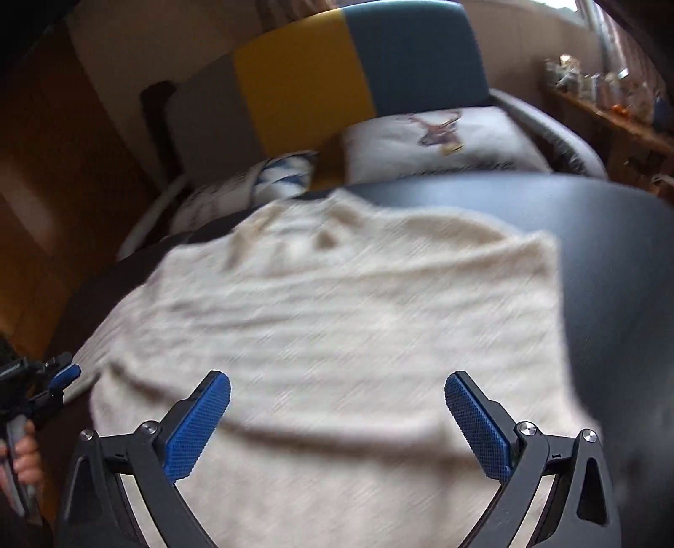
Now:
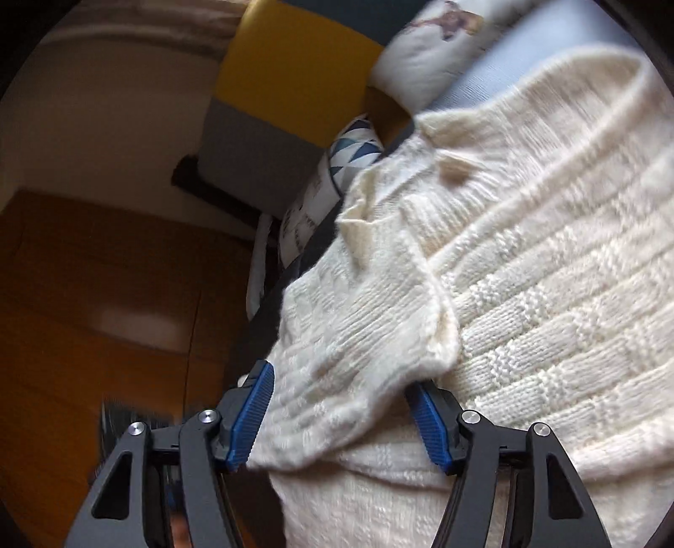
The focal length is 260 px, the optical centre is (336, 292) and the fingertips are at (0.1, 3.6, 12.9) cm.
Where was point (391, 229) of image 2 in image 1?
[265, 252]
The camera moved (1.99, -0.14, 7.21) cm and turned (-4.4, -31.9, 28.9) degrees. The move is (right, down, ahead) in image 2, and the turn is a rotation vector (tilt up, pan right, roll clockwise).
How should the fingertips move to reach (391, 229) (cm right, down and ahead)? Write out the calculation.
In image 1: (265, 252)
Lens distortion: too large to triangulate
Depth by eye ≈ 16.9 cm
Right of the camera ≈ 3.7 cm
Down from the camera ≈ -4.3 cm
Offset = (right, down, depth) − fingertips = (3.7, -4.3, 16.9) − (0.1, 3.6, 12.9) = (3.6, -7.9, 4.0) cm
Would closing now pinch that exact spot? no
